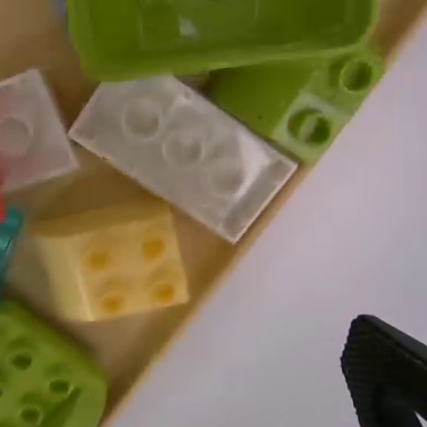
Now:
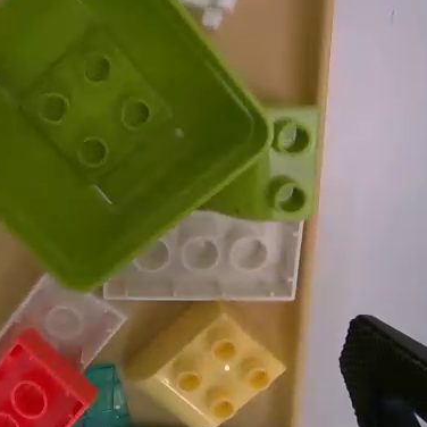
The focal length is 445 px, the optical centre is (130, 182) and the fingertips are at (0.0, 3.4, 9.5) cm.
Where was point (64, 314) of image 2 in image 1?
[17, 125]
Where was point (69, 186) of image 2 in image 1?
out of view
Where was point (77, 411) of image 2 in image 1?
out of view
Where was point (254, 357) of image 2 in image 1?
[173, 271]
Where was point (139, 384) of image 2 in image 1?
[42, 241]
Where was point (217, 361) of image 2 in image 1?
[137, 256]
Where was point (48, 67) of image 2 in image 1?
out of view
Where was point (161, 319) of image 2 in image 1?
[101, 198]
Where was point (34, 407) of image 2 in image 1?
out of view
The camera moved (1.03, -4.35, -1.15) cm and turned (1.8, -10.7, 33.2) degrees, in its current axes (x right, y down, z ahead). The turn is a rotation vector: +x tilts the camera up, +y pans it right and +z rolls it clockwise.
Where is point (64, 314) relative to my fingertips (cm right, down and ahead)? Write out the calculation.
In image 1: (17, 125)
Lens distortion: small
Without the rotation = (17, 125) rotated by (-1.8, 10.7, -33.2) degrees = (90, 186)
Shift in y = 186 − 314 = -128 px
Pixels from centre = 186 − 182 = 4 px
Depth = (focal length × move down − pixels from centre × move ahead) ÷ shift = (445 × (-4.35) − 4 × (-1.15)) ÷ (-128) = (-1935.75 − (-4.6)) ÷ (-128) = -1931.15 ÷ (-128) = 15.1 cm
Right of the camera = (x − centre x) × depth ÷ focal length = (64 − 130) × 15.1 ÷ 445 = -2.2 cm
Down from the camera = (y − centre y) × depth ÷ focal length = (314 − 182) × 15.1 ÷ 445 = 4.5 cm
Offset = (right, down, depth) − fingertips = (-2.2, 4.5, 15.1) − (0.0, 3.4, 9.5) = (-2.2, 1.1, 5.6) cm
Between the fingers? no
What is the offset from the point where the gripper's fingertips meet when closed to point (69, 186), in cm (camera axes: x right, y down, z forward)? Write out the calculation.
In image 1: out of view, so can't triangulate
Depth ≈ 12.1 cm
Right of the camera = (x − centre x) × depth ÷ focal length = (69 − 130) × 12.1 ÷ 445 = -1.7 cm
Down from the camera = (y − centre y) × depth ÷ focal length = (186 − 182) × 12.1 ÷ 445 = 0.1 cm
Offset = (right, down, depth) − fingertips = (-1.7, 0.1, 12.1) − (0.0, 3.4, 9.5) = (-1.7, -3.3, 2.6) cm
Between the fingers? no
